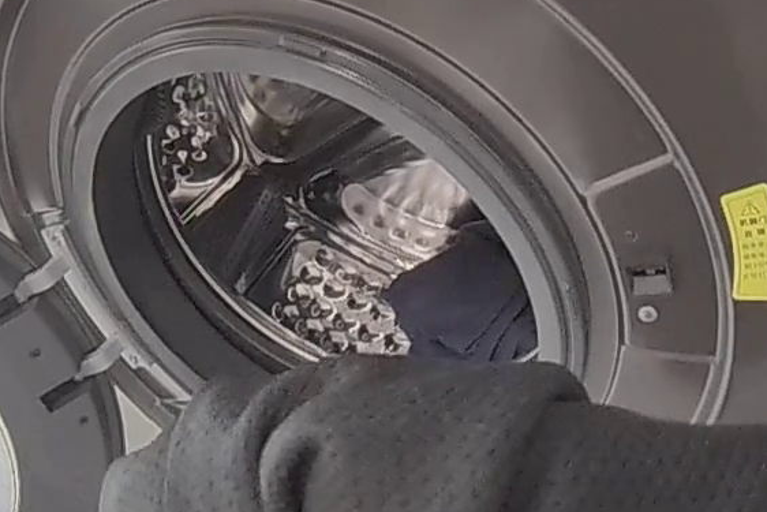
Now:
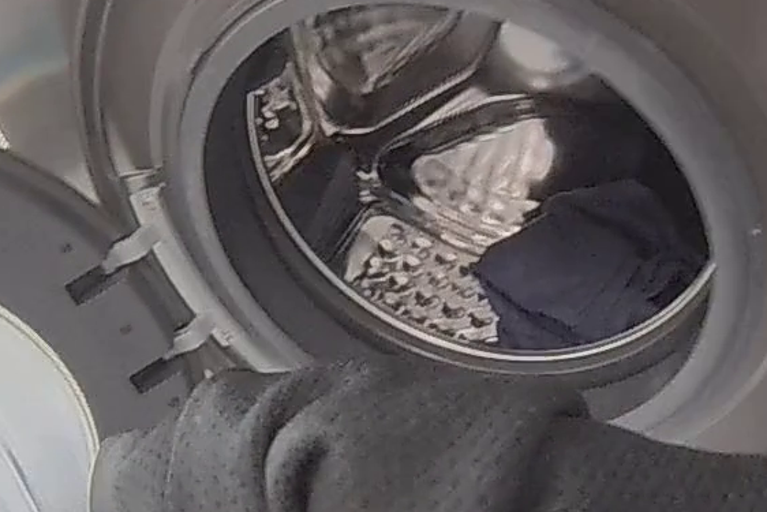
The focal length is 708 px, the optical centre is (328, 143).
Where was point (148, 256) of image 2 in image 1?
[58, 285]
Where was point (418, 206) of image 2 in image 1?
[343, 232]
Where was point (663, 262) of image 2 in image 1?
hidden
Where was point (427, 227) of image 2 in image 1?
[352, 251]
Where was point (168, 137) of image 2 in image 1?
[65, 180]
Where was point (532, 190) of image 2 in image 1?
[453, 216]
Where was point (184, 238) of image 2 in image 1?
[88, 270]
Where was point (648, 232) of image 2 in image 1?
hidden
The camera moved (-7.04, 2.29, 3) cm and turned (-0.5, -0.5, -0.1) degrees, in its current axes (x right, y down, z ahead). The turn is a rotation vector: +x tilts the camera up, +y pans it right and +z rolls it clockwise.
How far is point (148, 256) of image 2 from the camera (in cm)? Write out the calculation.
In image 1: (58, 285)
Lens distortion: too large to triangulate
Depth by eye ≈ 46.4 cm
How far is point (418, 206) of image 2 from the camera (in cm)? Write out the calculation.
In image 1: (343, 232)
Lens distortion: small
With the camera's turn undone = (343, 232) rotated by (0.5, 0.5, 0.1) degrees = (349, 226)
Disparity in x = 349 − 418 = -69 px
Pixels from centre = 349 − 328 = 21 px
Depth = (focal length × move right − pixels from centre × move ahead) ÷ disparity = (708 × (-7.04) − 21 × 3) ÷ (-69) = (-4984.32 − 63) ÷ (-69) = -5047.32 ÷ (-69) = 73.1 cm
